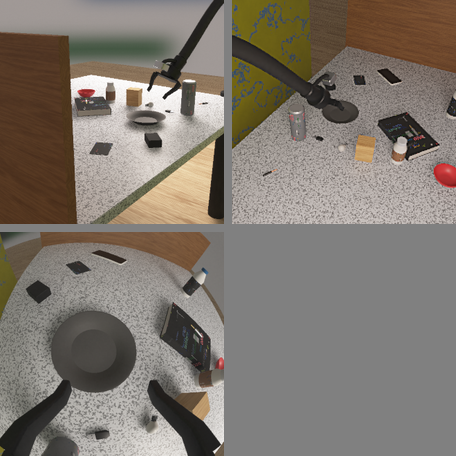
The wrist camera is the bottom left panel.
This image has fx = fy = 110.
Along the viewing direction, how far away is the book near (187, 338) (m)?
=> 0.230 metres
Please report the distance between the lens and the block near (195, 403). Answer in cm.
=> 12.8 centimetres
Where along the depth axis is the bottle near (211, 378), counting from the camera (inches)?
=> 6.7 inches
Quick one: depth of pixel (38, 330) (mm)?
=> 181 millimetres
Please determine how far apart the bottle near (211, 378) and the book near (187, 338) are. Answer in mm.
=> 119 millimetres
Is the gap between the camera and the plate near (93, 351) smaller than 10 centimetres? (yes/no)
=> No
